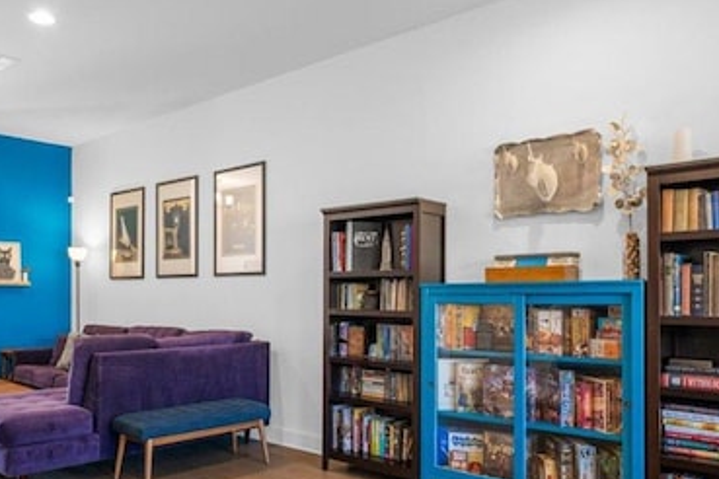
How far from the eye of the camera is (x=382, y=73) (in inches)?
182

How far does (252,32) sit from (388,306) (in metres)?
2.06

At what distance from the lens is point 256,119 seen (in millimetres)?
5364

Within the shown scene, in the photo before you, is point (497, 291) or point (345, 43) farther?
point (345, 43)

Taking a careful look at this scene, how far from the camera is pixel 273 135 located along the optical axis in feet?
17.2

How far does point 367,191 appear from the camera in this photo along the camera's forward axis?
182 inches

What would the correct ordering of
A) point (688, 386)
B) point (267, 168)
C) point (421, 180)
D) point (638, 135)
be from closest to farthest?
point (688, 386) → point (638, 135) → point (421, 180) → point (267, 168)

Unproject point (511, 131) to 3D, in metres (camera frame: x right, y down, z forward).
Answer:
(0.88, -0.63, 4.02)

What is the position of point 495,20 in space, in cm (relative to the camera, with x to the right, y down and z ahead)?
(80, -131, 414)

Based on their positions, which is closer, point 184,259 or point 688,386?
point 688,386

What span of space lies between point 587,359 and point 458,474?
0.97m

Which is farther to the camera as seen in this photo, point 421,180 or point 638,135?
point 421,180

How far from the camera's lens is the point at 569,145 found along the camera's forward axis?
3.78 m

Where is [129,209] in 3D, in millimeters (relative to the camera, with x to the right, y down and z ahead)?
(-2426, -320, 6436)

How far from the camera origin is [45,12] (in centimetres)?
385

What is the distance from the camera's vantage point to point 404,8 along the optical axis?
4167mm

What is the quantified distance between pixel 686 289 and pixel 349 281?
2.01m

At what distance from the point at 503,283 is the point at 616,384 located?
2.46ft

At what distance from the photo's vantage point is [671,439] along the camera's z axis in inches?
122

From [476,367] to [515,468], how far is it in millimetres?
591

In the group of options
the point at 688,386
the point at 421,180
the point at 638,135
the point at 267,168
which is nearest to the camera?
the point at 688,386

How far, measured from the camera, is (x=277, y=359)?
4.97 meters

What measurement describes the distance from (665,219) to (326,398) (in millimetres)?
2264
